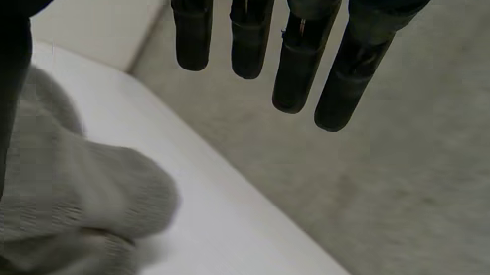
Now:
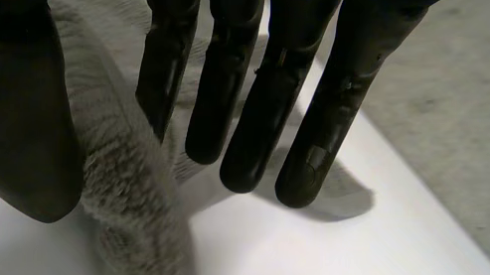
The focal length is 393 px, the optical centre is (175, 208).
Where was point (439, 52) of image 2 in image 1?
[425, 234]
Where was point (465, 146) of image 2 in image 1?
out of view
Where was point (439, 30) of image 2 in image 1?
[420, 215]
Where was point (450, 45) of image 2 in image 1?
[434, 228]
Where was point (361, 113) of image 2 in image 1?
out of view
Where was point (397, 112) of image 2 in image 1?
out of view
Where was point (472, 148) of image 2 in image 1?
out of view
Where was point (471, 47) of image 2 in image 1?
[453, 230]
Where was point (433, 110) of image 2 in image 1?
out of view
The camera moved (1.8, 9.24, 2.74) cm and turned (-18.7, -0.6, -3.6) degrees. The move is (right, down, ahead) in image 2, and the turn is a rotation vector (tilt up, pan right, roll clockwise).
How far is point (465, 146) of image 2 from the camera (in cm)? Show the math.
In image 1: out of view, so can't triangulate
Depth ≈ 54.7 cm
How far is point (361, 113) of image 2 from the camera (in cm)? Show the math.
In image 1: out of view, so can't triangulate
Depth ≈ 61.7 cm
